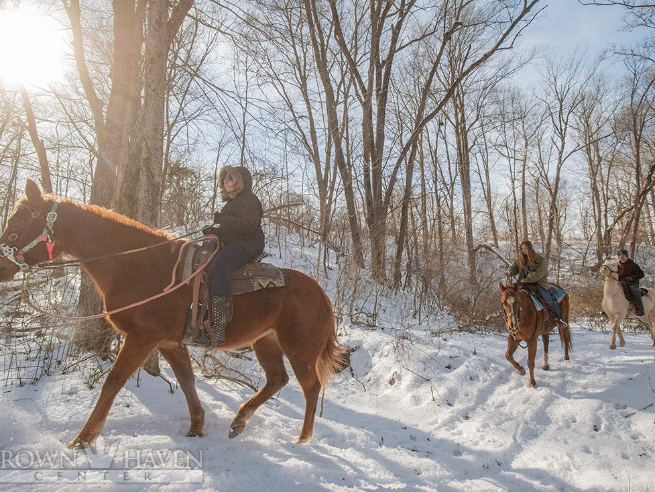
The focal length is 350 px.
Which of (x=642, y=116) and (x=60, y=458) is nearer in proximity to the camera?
(x=60, y=458)

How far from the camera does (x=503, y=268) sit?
42.8 ft

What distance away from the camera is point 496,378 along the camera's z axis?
598cm

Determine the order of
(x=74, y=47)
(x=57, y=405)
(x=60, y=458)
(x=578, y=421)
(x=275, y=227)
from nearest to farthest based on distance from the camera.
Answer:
(x=60, y=458), (x=57, y=405), (x=578, y=421), (x=74, y=47), (x=275, y=227)

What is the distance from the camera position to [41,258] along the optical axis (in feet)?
10.1

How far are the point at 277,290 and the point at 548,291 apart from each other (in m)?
5.86

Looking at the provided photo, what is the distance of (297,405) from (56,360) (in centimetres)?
328

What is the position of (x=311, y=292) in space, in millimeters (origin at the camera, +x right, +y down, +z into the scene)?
(-175, 529, 3916)

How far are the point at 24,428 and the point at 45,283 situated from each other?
3326 millimetres

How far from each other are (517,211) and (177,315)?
31.2 metres

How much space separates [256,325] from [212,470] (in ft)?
4.21

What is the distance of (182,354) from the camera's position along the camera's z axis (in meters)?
3.79

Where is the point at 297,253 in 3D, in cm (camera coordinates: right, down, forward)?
(-124, 31, 1461)

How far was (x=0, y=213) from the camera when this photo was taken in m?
17.0

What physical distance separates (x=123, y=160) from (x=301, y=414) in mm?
4140

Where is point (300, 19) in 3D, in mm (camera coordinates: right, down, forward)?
(-881, -7423, 11395)

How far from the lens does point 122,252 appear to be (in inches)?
130

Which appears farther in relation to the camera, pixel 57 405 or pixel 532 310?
pixel 532 310

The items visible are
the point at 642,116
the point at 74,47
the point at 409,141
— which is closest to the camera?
the point at 74,47

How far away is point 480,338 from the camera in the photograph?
801 cm

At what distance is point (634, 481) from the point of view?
313cm

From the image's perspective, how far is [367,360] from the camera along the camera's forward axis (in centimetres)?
670
